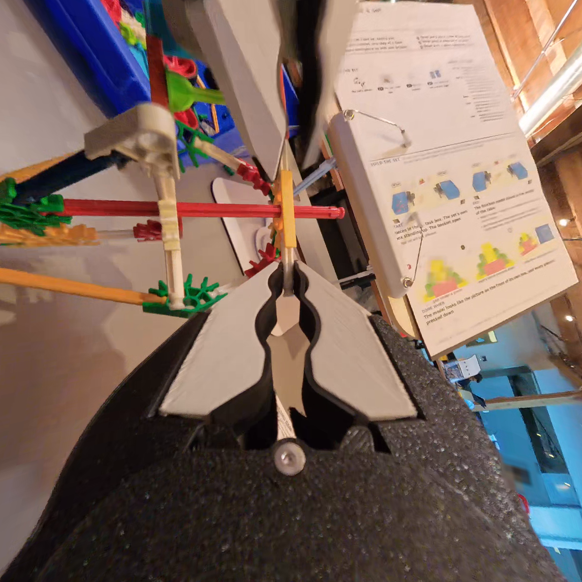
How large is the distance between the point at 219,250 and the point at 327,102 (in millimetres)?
226

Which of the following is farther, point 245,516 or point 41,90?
point 41,90

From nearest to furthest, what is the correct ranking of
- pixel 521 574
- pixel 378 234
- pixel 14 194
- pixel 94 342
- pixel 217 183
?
pixel 521 574
pixel 14 194
pixel 94 342
pixel 378 234
pixel 217 183

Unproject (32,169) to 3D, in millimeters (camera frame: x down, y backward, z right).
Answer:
(-47, -102, -100)

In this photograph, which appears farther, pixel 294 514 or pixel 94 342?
pixel 94 342

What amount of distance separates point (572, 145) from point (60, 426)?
6.272m

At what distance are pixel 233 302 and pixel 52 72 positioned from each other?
26.4 centimetres

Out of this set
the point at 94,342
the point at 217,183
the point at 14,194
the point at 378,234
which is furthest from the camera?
the point at 217,183

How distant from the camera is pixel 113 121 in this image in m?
0.080

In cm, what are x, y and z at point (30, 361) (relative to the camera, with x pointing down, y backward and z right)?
(3.9, -14.8, -14.5)

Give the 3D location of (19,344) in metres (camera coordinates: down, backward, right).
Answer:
(0.029, -0.146, -0.150)

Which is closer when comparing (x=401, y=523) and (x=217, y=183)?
(x=401, y=523)

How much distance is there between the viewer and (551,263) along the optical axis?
0.366 m

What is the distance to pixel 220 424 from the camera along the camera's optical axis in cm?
6.1

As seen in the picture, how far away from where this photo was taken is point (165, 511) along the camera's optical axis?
44mm

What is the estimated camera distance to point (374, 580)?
0.125ft

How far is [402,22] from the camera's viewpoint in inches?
13.45

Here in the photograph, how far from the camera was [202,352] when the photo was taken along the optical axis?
7.9 centimetres

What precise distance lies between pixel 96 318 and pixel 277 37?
0.623 ft

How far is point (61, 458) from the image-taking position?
0.146 m

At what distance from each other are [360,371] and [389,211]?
276 millimetres

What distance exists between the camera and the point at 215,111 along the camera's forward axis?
14.78 inches

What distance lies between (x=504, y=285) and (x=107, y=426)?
42.2 cm
